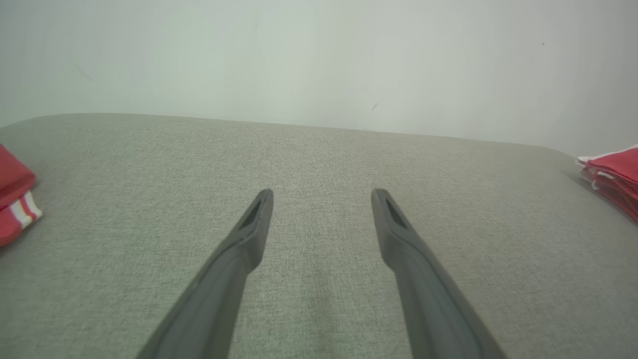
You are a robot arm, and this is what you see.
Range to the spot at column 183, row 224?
18.6 centimeters
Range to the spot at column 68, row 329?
12.3 centimeters
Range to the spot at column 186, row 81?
46.8 centimeters
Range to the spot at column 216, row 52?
45.0 centimeters
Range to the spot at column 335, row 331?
14.5 centimeters
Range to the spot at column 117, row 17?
39.0 centimeters
